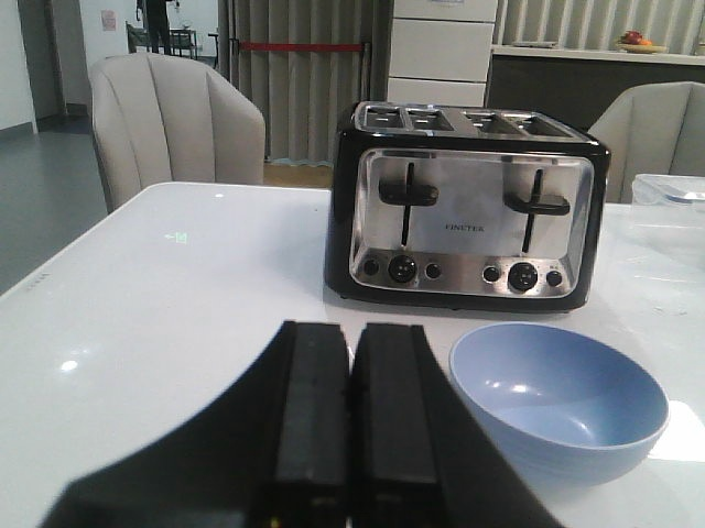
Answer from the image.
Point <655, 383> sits 351 mm from the camera.
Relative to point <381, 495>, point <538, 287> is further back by 444 mm.
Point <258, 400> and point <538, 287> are 469 mm apart.
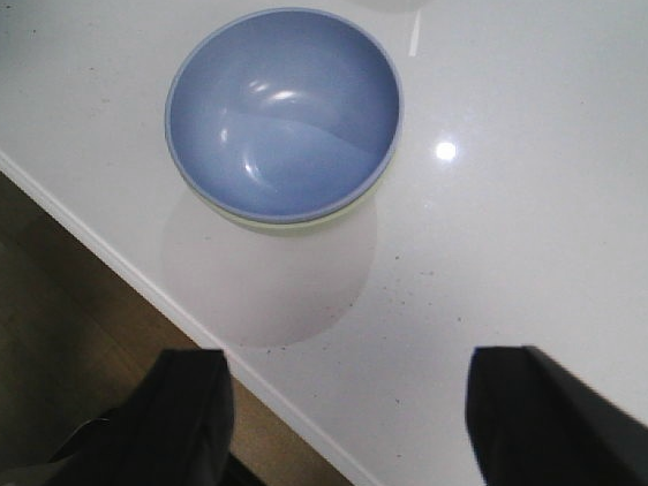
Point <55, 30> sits 441 mm from the camera.
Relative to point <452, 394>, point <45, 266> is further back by 833 mm.
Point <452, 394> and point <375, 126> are 166 mm apart.
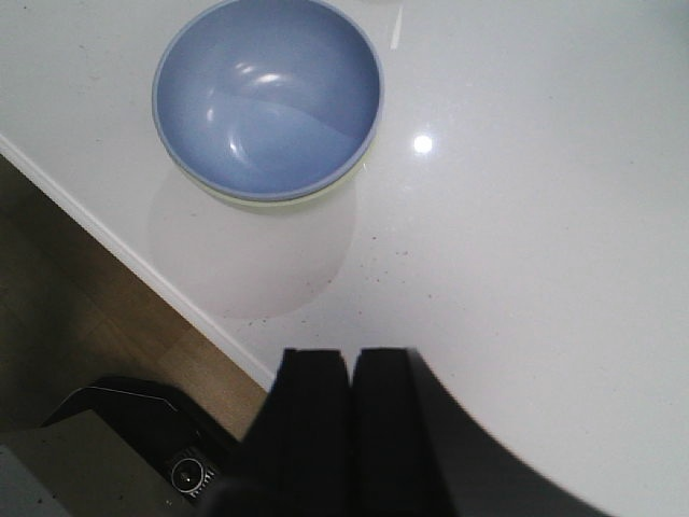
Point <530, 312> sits 341 mm from the camera.
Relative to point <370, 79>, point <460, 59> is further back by 87 mm.
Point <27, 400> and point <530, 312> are 1005 mm apart.
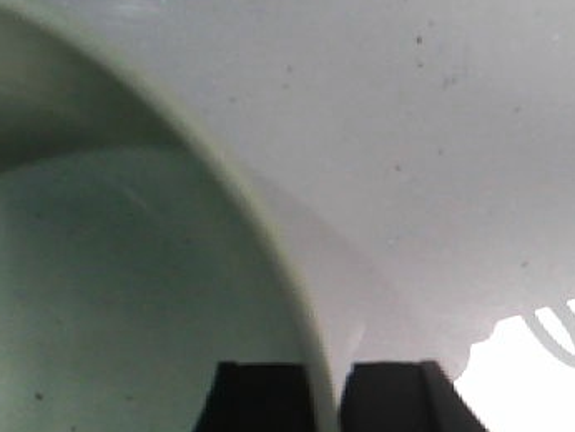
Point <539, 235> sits 159 mm from the camera.
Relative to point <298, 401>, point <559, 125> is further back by 55 mm.
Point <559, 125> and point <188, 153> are 72 mm apart.
